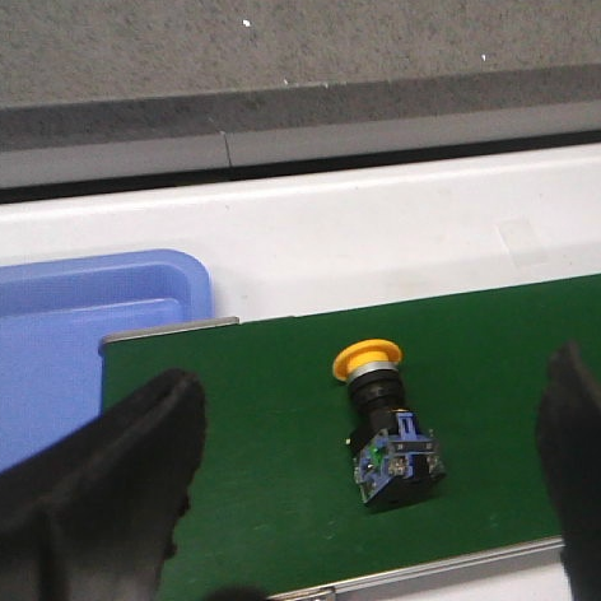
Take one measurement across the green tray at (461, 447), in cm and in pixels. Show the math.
Real span ≈ 14.2 cm
Endpoints: (441, 299), (476, 550)
Apparent span = sqrt((476 - 441)^2 + (550 - 299)^2) = 253 px
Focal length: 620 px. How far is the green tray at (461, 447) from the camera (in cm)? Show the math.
Distance = focal length * real span / apparent span = 620 * 14.2 / 253 = 34.8 cm
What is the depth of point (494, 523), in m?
0.313
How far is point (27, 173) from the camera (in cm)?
48.7
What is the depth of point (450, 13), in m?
0.525
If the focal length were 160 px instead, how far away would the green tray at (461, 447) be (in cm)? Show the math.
Distance = focal length * real span / apparent span = 160 * 14.2 / 253 = 9.0 cm
